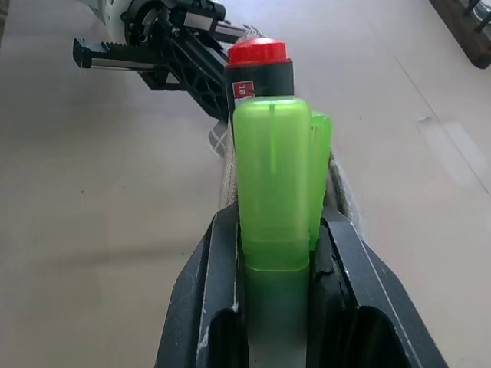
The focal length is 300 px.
the red cap at <255, 51> size along longest axis: 16 millimeters.
the red cap at <255, 51> depth estimate: 81 millimeters.
